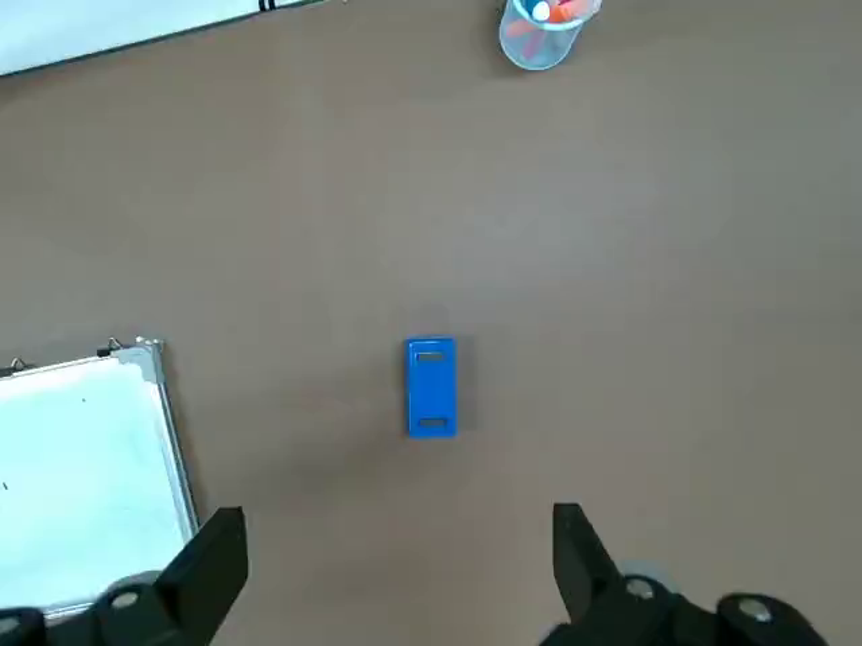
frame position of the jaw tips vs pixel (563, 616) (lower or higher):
higher
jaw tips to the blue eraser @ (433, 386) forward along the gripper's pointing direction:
40.4 cm
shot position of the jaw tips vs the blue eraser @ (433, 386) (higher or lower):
lower
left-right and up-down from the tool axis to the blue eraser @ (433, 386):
right by 0.7 cm; down by 5.9 cm
